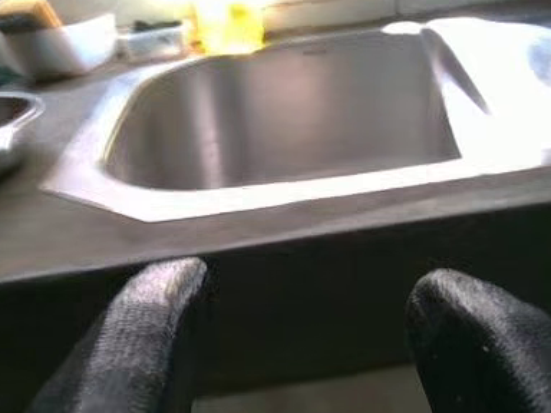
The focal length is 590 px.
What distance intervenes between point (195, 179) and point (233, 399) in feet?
1.32

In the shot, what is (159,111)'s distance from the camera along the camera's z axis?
59.7 centimetres

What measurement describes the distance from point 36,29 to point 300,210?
462 millimetres

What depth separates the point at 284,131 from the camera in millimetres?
720

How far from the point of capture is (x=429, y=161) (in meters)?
0.73

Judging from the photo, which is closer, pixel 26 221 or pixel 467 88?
pixel 26 221

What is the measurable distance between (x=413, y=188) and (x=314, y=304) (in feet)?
0.23

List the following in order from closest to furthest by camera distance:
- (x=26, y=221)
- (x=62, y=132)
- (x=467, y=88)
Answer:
(x=26, y=221) → (x=62, y=132) → (x=467, y=88)

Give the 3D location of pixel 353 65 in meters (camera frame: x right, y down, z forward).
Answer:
(0.093, -0.168, 0.703)

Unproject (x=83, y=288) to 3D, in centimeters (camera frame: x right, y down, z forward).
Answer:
(-7.8, 3.4, 23.3)

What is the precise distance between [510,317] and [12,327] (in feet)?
0.71

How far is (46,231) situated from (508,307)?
0.24m

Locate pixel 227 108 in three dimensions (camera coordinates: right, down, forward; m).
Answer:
(-0.057, -0.114, 0.685)

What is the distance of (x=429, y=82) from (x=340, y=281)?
0.52 m

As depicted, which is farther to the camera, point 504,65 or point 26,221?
point 504,65

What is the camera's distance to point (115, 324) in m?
0.07

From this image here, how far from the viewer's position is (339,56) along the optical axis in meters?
0.70

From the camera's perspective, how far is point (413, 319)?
0.335ft

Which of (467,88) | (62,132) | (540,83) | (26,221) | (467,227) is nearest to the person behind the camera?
(467,227)

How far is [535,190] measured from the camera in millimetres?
248

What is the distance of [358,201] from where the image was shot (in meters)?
0.26

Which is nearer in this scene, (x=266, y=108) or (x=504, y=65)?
(x=504, y=65)

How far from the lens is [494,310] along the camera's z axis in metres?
0.08
